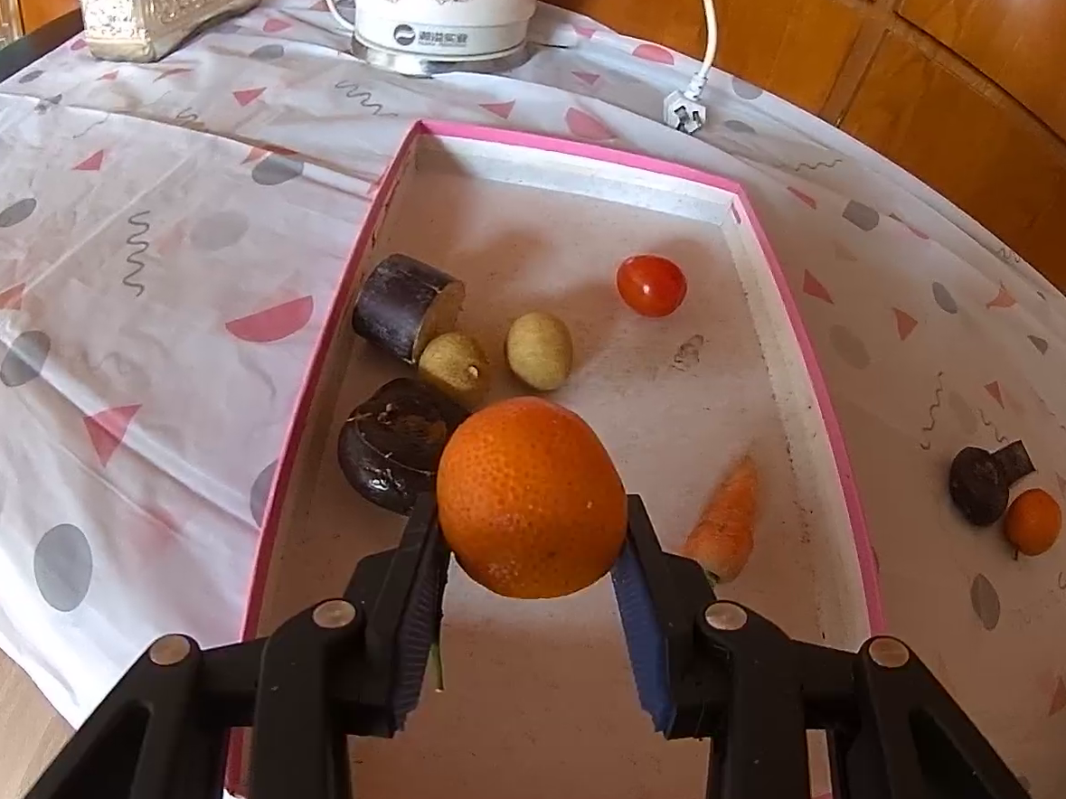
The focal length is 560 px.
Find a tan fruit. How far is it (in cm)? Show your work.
Location: (538, 343)
Edge pixels: (505, 351), (572, 351)
Apparent span = 572 - 505 = 67 px
Actual span ≈ 2.4 cm
Distance from the camera = focal length · actual span / apparent span = 560 · 2.4 / 67 = 20.1 cm
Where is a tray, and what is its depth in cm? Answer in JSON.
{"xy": [538, 743], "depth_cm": 13.3}
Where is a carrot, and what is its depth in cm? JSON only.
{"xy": [719, 543], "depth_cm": 16.3}
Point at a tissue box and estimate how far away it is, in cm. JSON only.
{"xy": [141, 4], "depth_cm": 32.1}
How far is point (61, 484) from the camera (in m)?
0.147
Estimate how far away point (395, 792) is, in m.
0.117
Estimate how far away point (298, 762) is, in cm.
4.6
